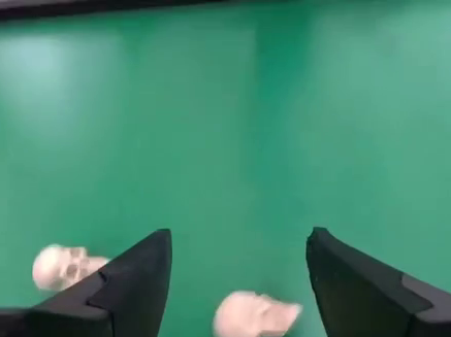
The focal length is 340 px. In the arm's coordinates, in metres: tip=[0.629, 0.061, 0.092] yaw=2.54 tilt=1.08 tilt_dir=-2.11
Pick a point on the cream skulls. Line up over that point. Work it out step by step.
Cream skulls: at (252, 316)
Where the gripper would land: (241, 292)
Error right in the picture: about 0.003 m
Error up in the picture: about -0.010 m
Picture right, in the arm's axes = (cos(yaw), sin(yaw)) = (cos(2.54), sin(2.54)) = (-0.824, 0.566)
Picture up, in the arm's axes = (-sin(yaw), cos(yaw)) = (-0.566, -0.824)
Move = error right * picture right + error up * picture up = 0.003 * (-0.824, 0.566) + (-0.010) * (-0.566, -0.824) = (0.003, 0.010) m
New position = tip + move = (0.629, 0.061) + (0.003, 0.010) = (0.632, 0.071) m
Distance to move = sqrt(0.003^2 + 0.010^2) = 0.010 m
Lined up already (within 0.02 m)? 0.010 < 0.02, so yes
